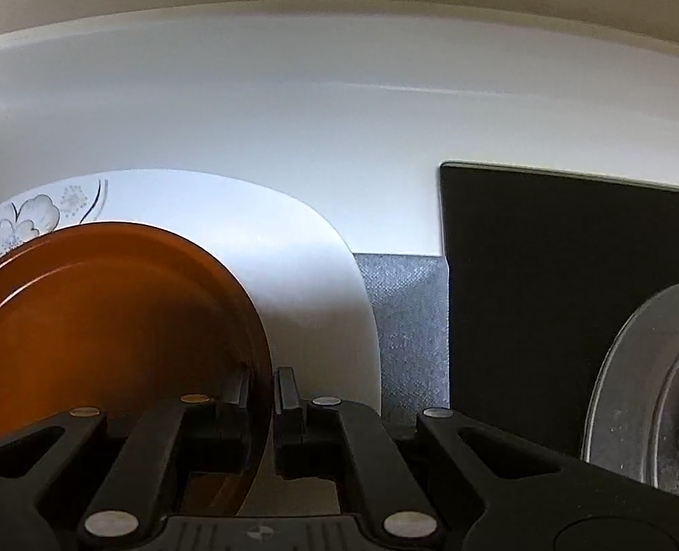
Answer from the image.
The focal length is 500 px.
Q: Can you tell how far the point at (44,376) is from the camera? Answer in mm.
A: 155 millimetres
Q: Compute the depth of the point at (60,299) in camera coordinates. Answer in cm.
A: 16.7 centimetres
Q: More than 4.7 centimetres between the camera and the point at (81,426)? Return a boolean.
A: true
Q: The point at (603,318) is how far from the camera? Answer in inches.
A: 8.3 inches
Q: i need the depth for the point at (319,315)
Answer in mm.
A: 172 millimetres
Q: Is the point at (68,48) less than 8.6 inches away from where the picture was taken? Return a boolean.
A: false
